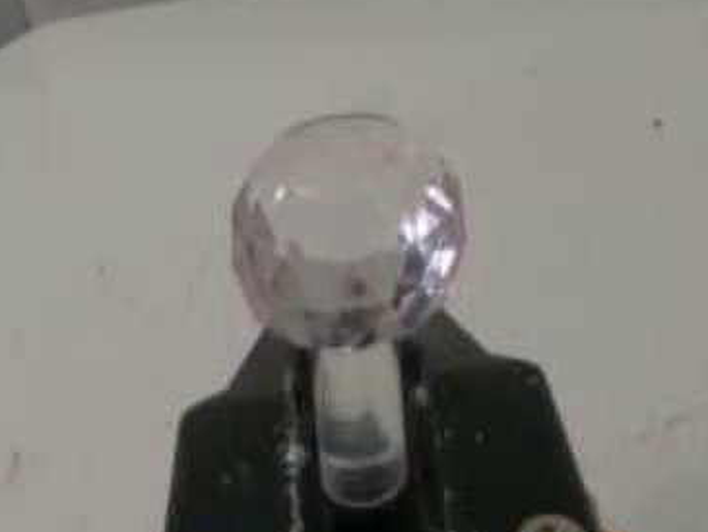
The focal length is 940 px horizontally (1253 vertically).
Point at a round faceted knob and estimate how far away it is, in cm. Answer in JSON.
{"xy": [346, 212], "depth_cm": 10.7}
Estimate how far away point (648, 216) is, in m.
0.268
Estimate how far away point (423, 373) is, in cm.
11.4
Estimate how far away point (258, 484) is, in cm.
10.4
